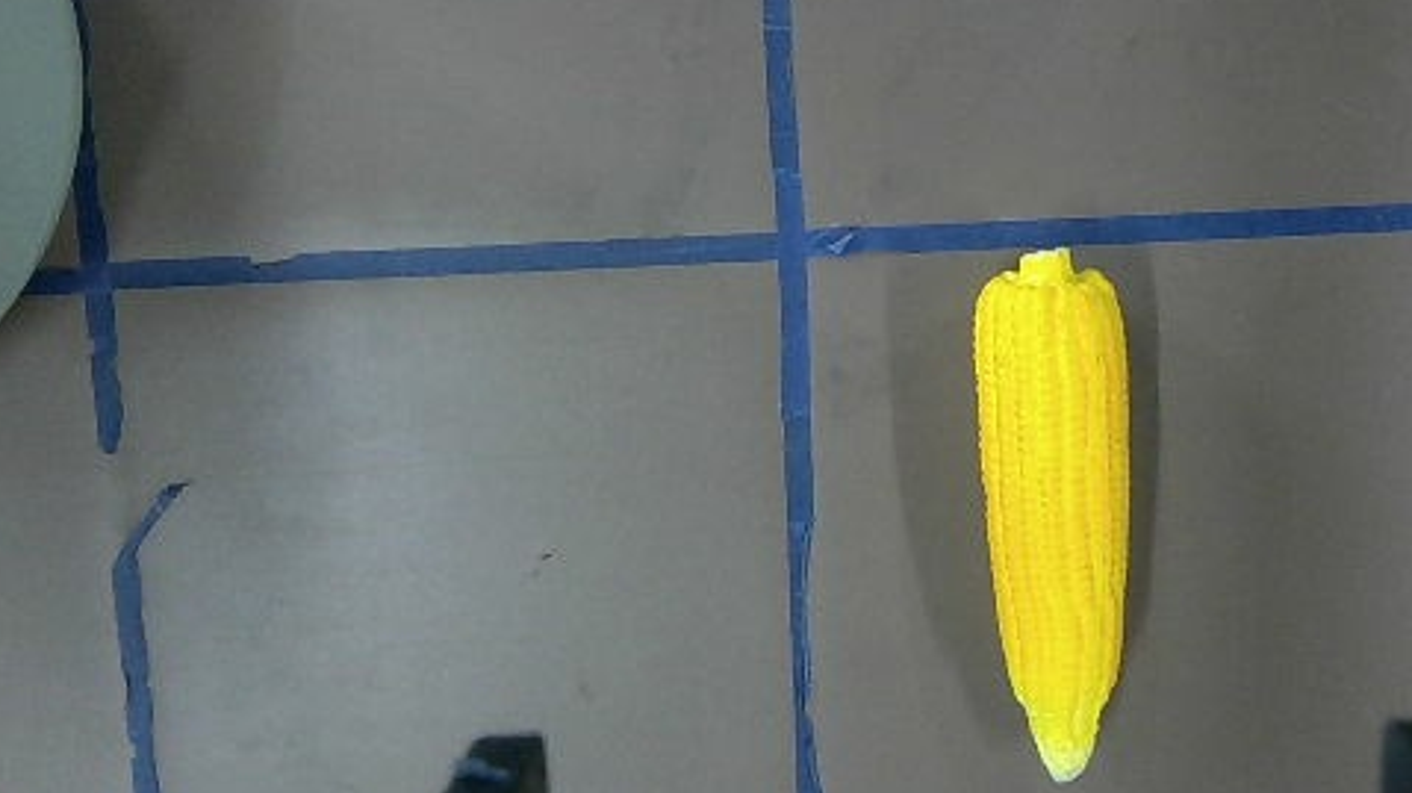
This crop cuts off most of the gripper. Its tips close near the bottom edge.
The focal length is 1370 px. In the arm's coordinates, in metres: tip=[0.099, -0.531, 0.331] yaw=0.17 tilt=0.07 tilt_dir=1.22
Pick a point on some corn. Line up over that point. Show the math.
Corn: at (1047, 322)
Spot straight below the gripper: (867, 385)
Offset right in the picture ≈ 0.058 m
Offset up in the picture ≈ 0.025 m
Picture right, in the arm's axes = (cos(yaw), sin(yaw)) = (cos(0.17), sin(0.17)) = (0.986, 0.169)
Picture up, in the arm's axes = (-sin(yaw), cos(yaw)) = (-0.169, 0.986)
Move = offset right × picture right + offset up × picture up = 0.058 × (0.986, 0.169) + 0.025 × (-0.169, 0.986) = (0.053, 0.034) m
Target = tip + move = (0.099, -0.531) + (0.053, 0.034) = (0.152, -0.497) m
Distance to move = √(0.053² + 0.034²) = 0.063 m
Lined up to begin with (within 0.02 m)? 0.063 ≥ 0.02, so no
